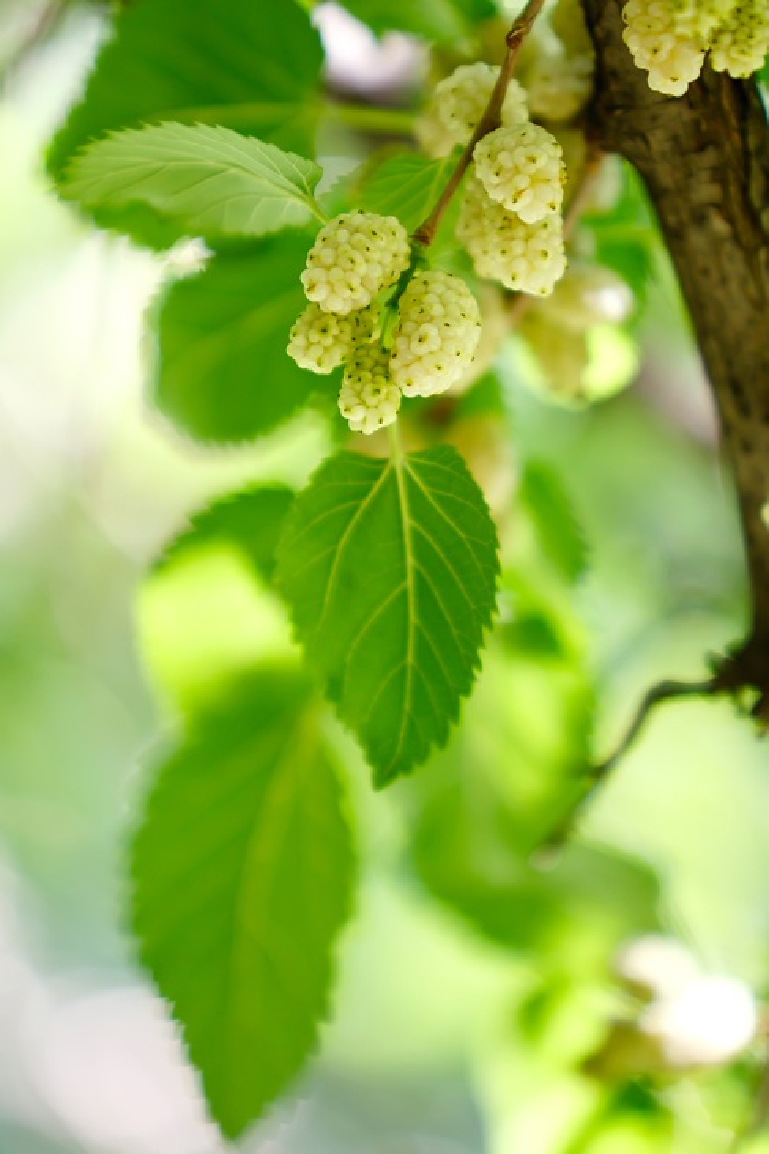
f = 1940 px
The width across the white blossom-like fruit located at x=434, y=334 works out to 1.2 cm.
The cluster of white mulberries located at x=503, y=181 and the thin twig located at x=620, y=753 are 13.3 cm apart.
The longest visible dimension of the white blossom-like fruit located at x=434, y=334 is 1.8 cm.
The longest measurement of the cluster of white mulberries located at x=503, y=181 is around 3.6 cm.
Along the camera's viewing axis, the thin twig located at x=620, y=753 is 36.7 cm out.
From one end to the other, the thin twig located at x=620, y=753 is roughly 4.8 cm.
